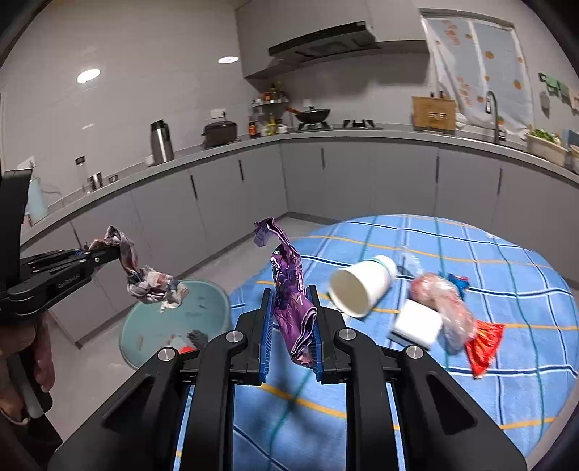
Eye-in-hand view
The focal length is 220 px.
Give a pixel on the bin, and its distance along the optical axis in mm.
[174, 319], 423mm
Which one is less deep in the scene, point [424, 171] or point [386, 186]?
point [424, 171]
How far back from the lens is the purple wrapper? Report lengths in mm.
116
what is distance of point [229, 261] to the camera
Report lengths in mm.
1583
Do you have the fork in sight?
No.
